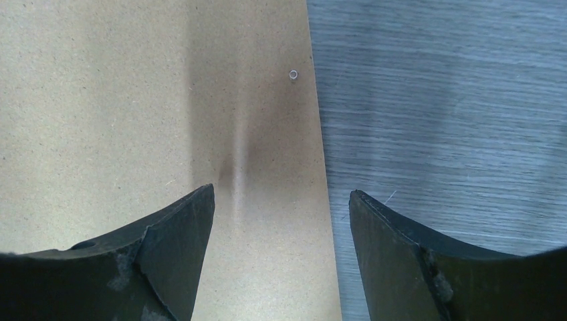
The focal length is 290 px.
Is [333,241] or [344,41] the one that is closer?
[344,41]

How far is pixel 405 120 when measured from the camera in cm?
14.9

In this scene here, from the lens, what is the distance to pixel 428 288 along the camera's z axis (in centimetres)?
6.7

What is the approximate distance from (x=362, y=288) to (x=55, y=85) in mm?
210

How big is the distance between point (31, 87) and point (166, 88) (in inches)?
2.71

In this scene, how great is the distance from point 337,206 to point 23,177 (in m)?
0.179

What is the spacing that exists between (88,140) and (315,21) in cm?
13.3

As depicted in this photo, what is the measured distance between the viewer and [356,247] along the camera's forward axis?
0.133 meters

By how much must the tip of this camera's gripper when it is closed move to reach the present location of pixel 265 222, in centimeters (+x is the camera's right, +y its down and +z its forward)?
(-0.9, 1.9, 2.0)

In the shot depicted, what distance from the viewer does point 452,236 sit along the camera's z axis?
17.4cm

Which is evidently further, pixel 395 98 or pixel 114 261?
pixel 395 98

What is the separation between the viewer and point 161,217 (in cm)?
10.1

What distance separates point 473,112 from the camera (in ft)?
0.484

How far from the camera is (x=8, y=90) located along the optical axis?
5.71 inches

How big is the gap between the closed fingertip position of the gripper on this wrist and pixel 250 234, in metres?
0.039

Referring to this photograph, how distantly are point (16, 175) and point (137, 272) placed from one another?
0.475ft

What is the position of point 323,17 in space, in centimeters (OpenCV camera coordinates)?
(1.7, -6.6, 13.2)

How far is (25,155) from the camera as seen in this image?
0.516ft

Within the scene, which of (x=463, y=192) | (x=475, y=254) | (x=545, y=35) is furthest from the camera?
(x=463, y=192)

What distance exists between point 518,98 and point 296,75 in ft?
0.372

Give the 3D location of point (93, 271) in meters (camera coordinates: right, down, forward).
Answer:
(-0.039, 0.022, 0.058)

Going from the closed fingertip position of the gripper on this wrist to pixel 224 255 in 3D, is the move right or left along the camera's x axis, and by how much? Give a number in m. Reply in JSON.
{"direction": "left", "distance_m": 0.035}

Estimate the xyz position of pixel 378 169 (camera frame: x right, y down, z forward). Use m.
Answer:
(0.052, 0.004, 0.159)

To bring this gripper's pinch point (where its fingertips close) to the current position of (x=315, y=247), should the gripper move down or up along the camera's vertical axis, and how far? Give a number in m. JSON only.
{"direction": "down", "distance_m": 0.035}

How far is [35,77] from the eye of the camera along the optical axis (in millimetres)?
142

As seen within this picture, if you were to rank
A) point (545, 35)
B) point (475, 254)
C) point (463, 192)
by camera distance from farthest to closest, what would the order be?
1. point (463, 192)
2. point (545, 35)
3. point (475, 254)

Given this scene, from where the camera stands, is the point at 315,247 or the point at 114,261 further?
the point at 315,247
